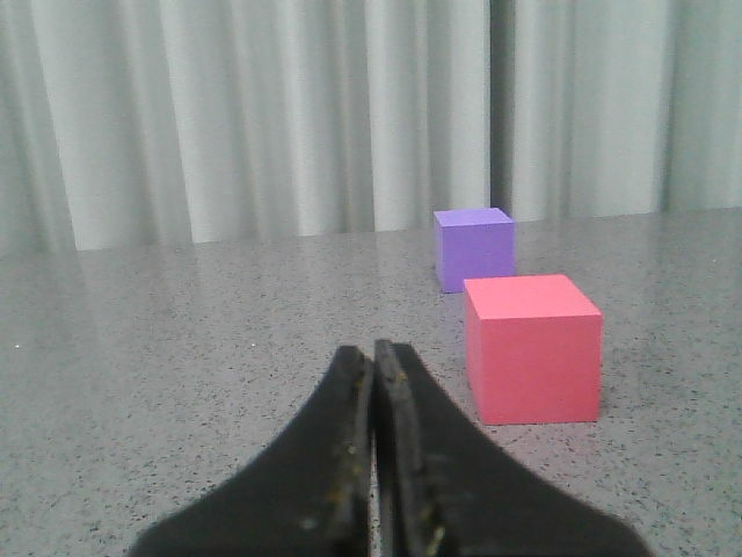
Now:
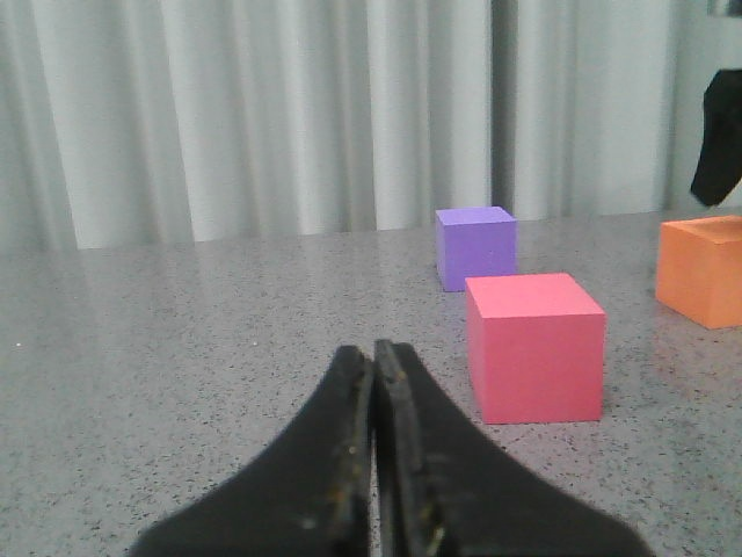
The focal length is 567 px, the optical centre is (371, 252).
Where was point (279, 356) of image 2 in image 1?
[278, 358]
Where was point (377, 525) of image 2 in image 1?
[375, 525]
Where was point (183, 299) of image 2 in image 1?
[182, 301]
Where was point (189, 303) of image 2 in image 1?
[188, 304]
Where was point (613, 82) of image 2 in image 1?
[611, 84]
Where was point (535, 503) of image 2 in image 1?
on the gripper
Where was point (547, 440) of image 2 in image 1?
[545, 441]
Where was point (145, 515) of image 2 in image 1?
[144, 516]
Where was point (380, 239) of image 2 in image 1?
[379, 240]
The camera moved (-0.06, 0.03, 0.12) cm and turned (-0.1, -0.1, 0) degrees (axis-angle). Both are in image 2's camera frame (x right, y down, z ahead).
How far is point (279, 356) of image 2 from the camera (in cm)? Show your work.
In image 1: (278, 358)
Lens distortion: small
Without the rotation = (278, 358) rotated by (0.1, 0.1, 0) degrees = (279, 357)
Parallax in y = 357 − 356 = 1 px, too small to triangulate
Depth ≈ 38.8 cm
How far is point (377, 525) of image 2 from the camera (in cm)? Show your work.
In image 1: (375, 525)
Lens distortion: small
Without the rotation = (375, 525) rotated by (0.1, 0.1, 0) degrees = (376, 524)
Parallax in x = 376 − 377 = -1 px, too small to triangulate
Depth ≈ 25.1 cm
